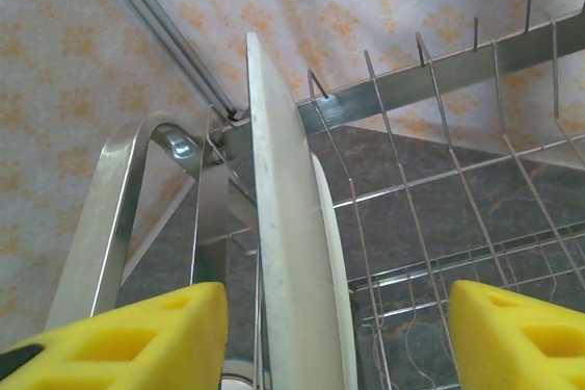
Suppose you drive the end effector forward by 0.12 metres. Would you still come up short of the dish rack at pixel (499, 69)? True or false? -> True
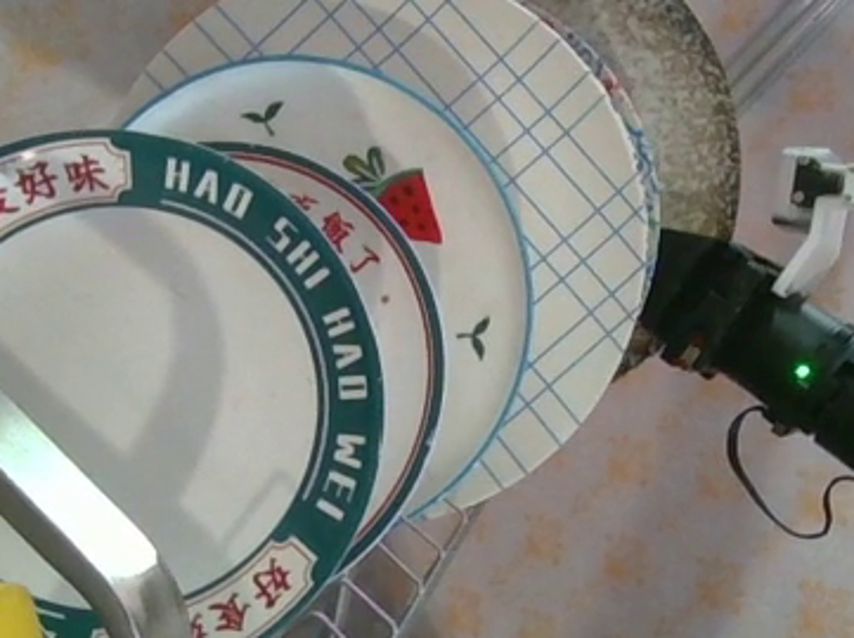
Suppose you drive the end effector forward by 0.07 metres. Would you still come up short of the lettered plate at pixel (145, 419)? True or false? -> True
